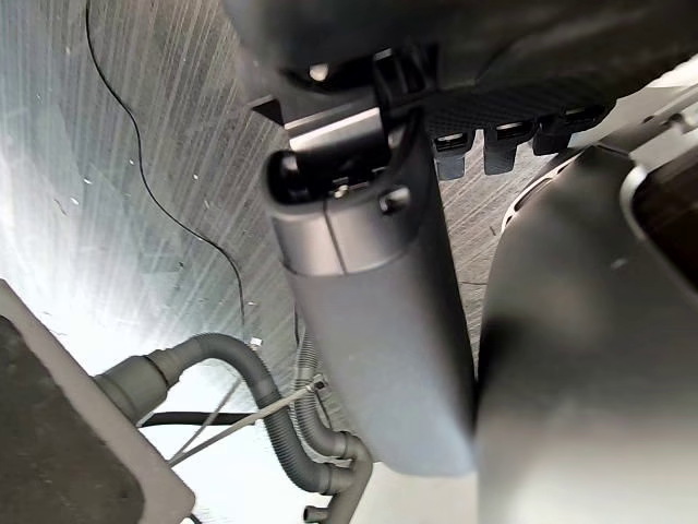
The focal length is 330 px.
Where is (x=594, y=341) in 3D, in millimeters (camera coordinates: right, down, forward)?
(47, 15, 64)

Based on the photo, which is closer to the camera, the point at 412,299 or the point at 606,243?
the point at 412,299

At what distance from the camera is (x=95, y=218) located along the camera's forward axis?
962mm

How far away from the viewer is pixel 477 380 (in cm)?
8.0

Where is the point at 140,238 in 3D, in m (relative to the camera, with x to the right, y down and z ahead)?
(-0.619, -0.078, 0.942)

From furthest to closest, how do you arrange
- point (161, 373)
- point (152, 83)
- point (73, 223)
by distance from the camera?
point (73, 223)
point (152, 83)
point (161, 373)

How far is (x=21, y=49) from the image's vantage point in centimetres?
78.0

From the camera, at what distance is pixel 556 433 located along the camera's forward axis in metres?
0.062

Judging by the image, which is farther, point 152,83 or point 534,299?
point 152,83

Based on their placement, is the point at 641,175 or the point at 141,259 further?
the point at 141,259

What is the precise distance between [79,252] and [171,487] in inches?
41.70

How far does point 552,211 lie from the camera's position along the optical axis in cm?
10.5

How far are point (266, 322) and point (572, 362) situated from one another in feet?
3.073

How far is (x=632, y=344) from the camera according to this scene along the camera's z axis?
0.063 metres

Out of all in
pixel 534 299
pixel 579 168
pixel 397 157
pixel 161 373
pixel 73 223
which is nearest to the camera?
pixel 397 157

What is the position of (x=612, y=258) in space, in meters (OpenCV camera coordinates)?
(0.062, -0.002, 0.080)

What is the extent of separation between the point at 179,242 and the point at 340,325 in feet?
3.214

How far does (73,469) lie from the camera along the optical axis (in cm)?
24.7

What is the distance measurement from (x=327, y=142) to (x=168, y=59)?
835 mm

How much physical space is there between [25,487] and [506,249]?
1.097 feet

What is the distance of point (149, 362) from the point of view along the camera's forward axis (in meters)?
0.365

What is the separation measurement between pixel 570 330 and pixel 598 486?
0.029m

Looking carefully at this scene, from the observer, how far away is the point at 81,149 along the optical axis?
864 millimetres
